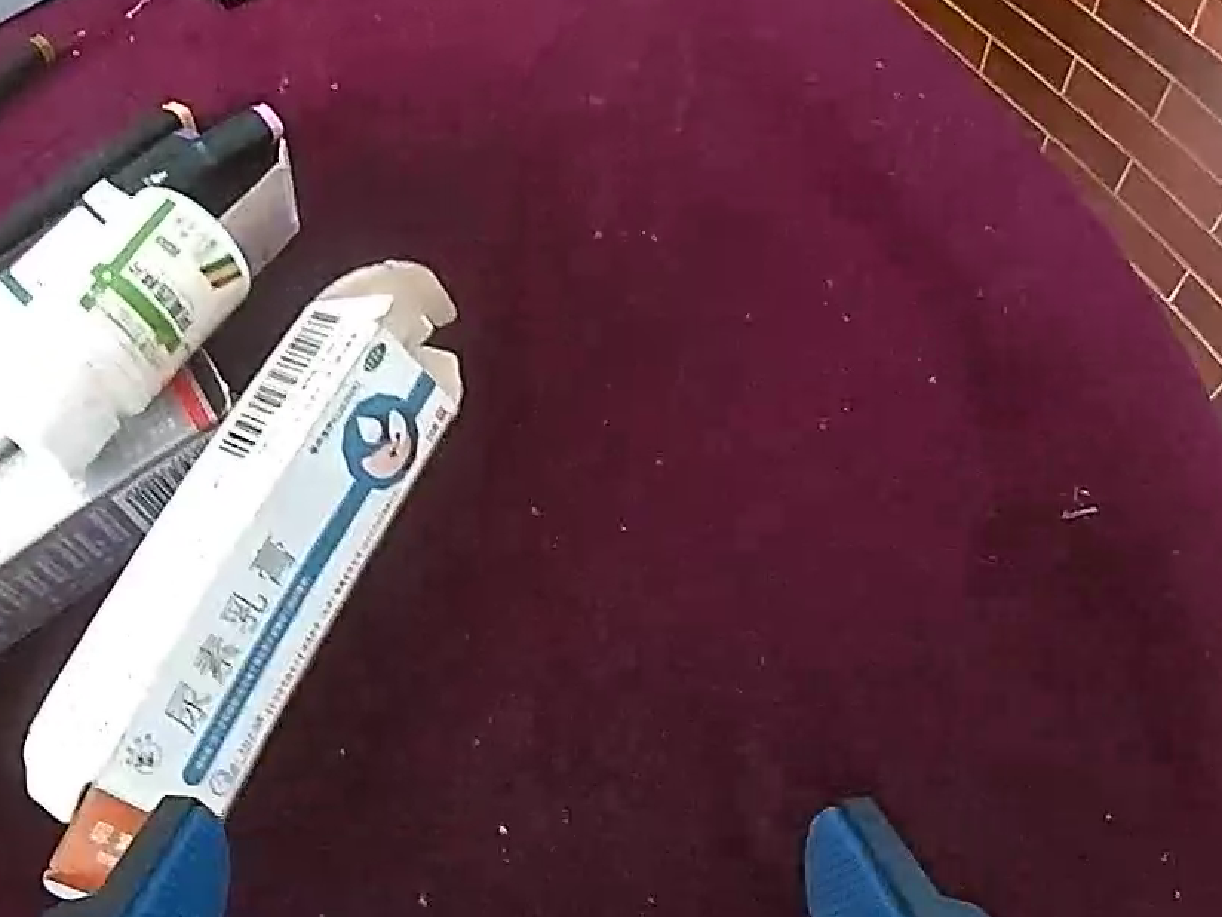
Input: If the white ointment box near (205, 635) gets towed away from the middle of the image, which side goes last, left or right?
(a) left
(b) right
Output: b
Input: To drag the white ointment box near (205, 635) away from the centre of the photo, which way should it be pulled, right or left?
(a) right
(b) left
Output: b
